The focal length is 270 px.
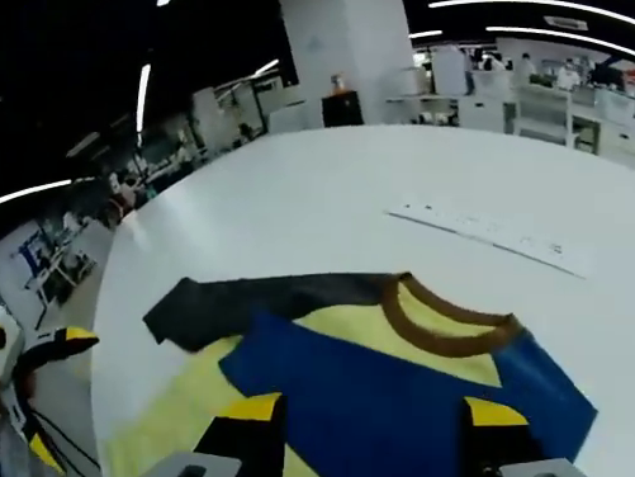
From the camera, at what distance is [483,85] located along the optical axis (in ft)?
5.345

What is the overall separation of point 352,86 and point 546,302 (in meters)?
2.807

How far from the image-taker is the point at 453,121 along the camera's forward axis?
2.211 meters

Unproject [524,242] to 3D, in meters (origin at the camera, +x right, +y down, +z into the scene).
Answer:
(0.251, -0.003, 0.261)

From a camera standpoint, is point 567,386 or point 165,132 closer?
point 567,386

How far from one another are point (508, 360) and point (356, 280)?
180mm

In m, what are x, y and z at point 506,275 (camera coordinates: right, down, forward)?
(0.198, 0.035, 0.232)

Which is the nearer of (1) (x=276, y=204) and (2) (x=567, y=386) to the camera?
(2) (x=567, y=386)

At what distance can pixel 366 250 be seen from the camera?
0.343 meters

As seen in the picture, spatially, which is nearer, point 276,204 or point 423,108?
point 276,204

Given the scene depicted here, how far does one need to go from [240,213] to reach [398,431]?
0.555 m

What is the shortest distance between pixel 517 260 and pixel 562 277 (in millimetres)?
58

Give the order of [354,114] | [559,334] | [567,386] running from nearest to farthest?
[567,386], [559,334], [354,114]

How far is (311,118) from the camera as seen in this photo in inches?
68.43

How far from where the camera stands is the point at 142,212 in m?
1.276

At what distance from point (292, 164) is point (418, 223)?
0.578 meters

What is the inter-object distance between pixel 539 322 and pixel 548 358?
0.042 metres

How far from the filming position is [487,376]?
0.504 ft

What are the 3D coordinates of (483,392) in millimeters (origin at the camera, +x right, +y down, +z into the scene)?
(118, 111, 144)

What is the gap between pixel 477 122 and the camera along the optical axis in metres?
1.743

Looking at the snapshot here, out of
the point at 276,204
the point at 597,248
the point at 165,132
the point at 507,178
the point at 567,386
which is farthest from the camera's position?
the point at 165,132

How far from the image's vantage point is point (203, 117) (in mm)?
4791

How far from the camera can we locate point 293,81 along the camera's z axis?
117.40 inches
